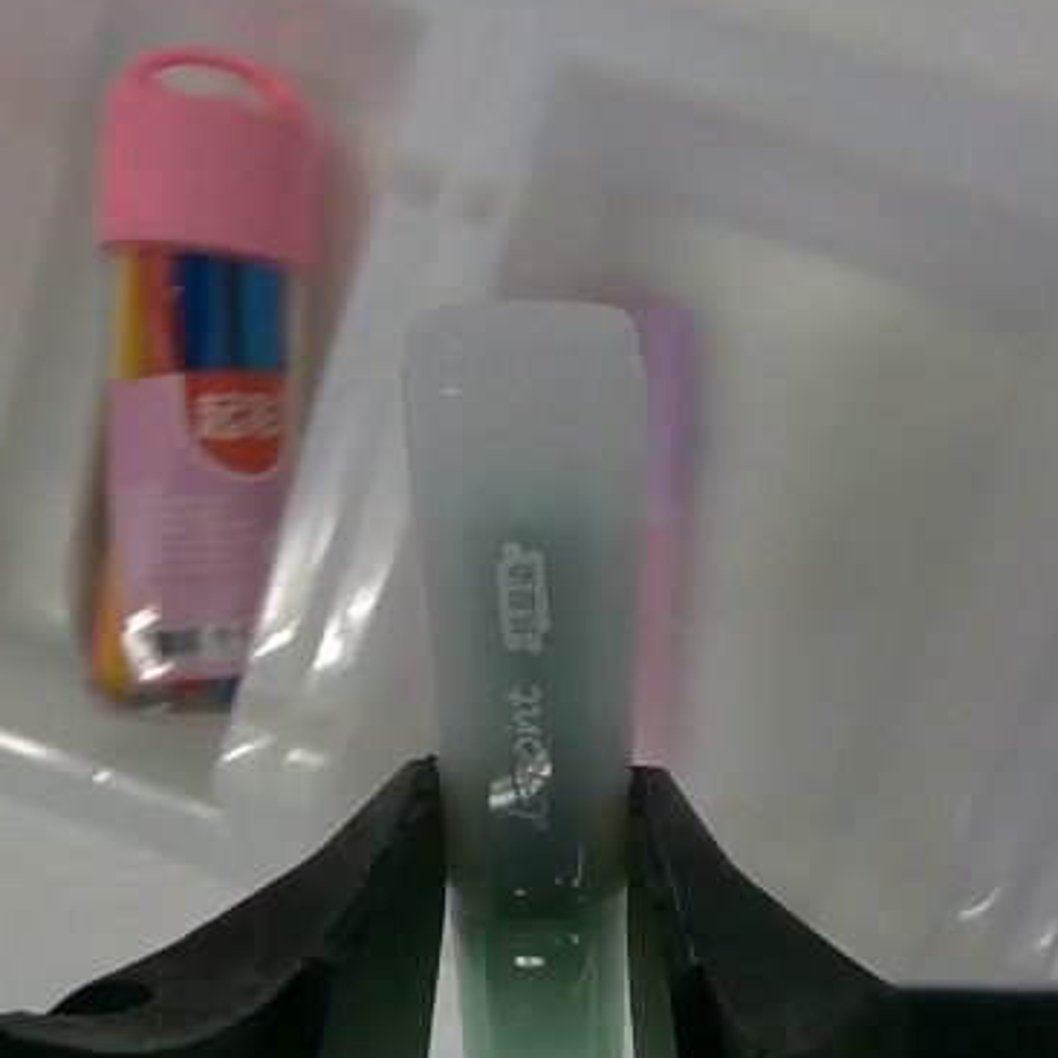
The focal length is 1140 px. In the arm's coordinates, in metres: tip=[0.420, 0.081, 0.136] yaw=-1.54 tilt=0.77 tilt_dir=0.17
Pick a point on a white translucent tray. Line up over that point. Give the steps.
White translucent tray: at (475, 137)
Going straight down, the gripper lands at: (536, 793)
Error right in the picture: about -0.016 m
Error up in the picture: about 0.096 m
Picture right, in the arm's axes = (cos(yaw), sin(yaw)) = (cos(-1.54), sin(-1.54)) = (0.031, -1.000)
Picture up, in the arm's axes = (-sin(yaw), cos(yaw)) = (1.000, 0.031)
Move = error right * picture right + error up * picture up = -0.016 * (0.031, -1.000) + 0.096 * (1.000, 0.031) = (0.096, 0.019) m
Target = tip + move = (0.420, 0.081) + (0.096, 0.019) = (0.516, 0.100) m
Distance to move = sqrt(0.096^2 + 0.019^2) = 0.098 m
Lined up before moving (within 0.02 m)? 0.098 >= 0.02, so no
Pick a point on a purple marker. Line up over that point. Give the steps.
Purple marker: at (669, 515)
Going straight down, the gripper lands at: (536, 793)
Error right in the picture: about 0.010 m
Error up in the picture: about 0.037 m
Picture right, in the arm's axes = (cos(yaw), sin(yaw)) = (cos(-1.54), sin(-1.54)) = (0.031, -1.000)
Picture up, in the arm's axes = (-sin(yaw), cos(yaw)) = (1.000, 0.031)
Move = error right * picture right + error up * picture up = 0.010 * (0.031, -1.000) + 0.037 * (1.000, 0.031) = (0.037, -0.009) m
Target = tip + move = (0.420, 0.081) + (0.037, -0.009) = (0.457, 0.072) m
Distance to move = sqrt(0.037^2 + (-0.009)^2) = 0.038 m
Lined up before moving (within 0.02 m)? 0.038 >= 0.02, so no
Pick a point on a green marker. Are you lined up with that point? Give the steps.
Green marker: at (530, 628)
Going straight down, the gripper lands at: (536, 793)
Error right in the picture: about 0.004 m
Error up in the picture: about 0.024 m
Picture right, in the arm's axes = (cos(yaw), sin(yaw)) = (cos(-1.54), sin(-1.54)) = (0.031, -1.000)
Picture up, in the arm's axes = (-sin(yaw), cos(yaw)) = (1.000, 0.031)
Move = error right * picture right + error up * picture up = 0.004 * (0.031, -1.000) + 0.024 * (1.000, 0.031) = (0.024, -0.003) m
Target = tip + move = (0.420, 0.081) + (0.024, -0.003) = (0.444, 0.078) m
Distance to move = sqrt(0.024^2 + (-0.003)^2) = 0.024 m
Lined up (within 0.02 m)? 0.024 >= 0.02, so no
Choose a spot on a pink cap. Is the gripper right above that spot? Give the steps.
Pink cap: at (212, 171)
Going straight down, the gripper lands at: (536, 793)
Error right in the picture: about -0.077 m
Error up in the picture: about 0.103 m
Picture right, in the arm's axes = (cos(yaw), sin(yaw)) = (cos(-1.54), sin(-1.54)) = (0.031, -1.000)
Picture up, in the arm's axes = (-sin(yaw), cos(yaw)) = (1.000, 0.031)
Move = error right * picture right + error up * picture up = -0.077 * (0.031, -1.000) + 0.103 * (1.000, 0.031) = (0.101, 0.080) m
Target = tip + move = (0.420, 0.081) + (0.101, 0.080) = (0.521, 0.161) m
Distance to move = sqrt(0.101^2 + 0.080^2) = 0.129 m
Lined up (within 0.02 m)? 0.129 >= 0.02, so no
